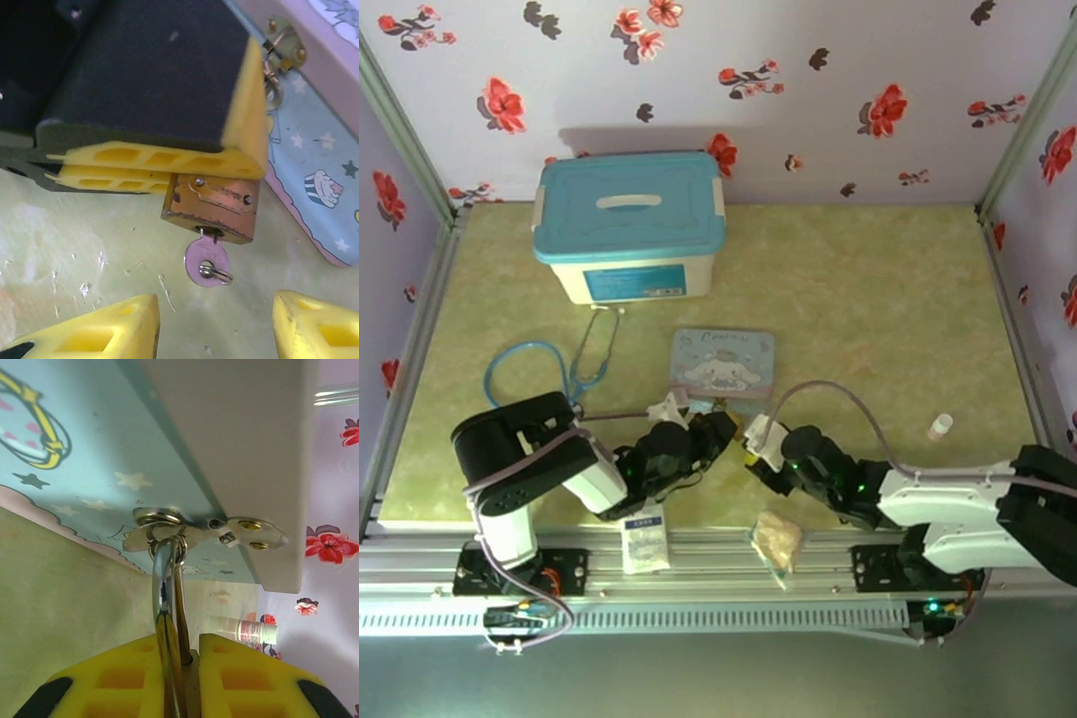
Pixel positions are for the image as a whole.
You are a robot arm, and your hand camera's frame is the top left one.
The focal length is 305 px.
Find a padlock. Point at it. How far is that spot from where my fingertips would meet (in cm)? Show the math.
Where the fingertips would meet: at (216, 306), depth ≈ 9.3 cm
Padlock: at (212, 206), depth ≈ 9.1 cm
Ahead = object depth - fingertip depth = 9.1 - 9.3 = -0.2 cm
Right of the fingertips ≈ -0.1 cm
Down from the fingertips ≈ -3.1 cm
Distance = √(ahead² + right² + down²) = √((-0.2)² + (-0.1)² + (-3.1)²) = 3.1 cm
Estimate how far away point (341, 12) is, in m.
0.113
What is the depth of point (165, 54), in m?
0.064
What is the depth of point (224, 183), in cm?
9.5
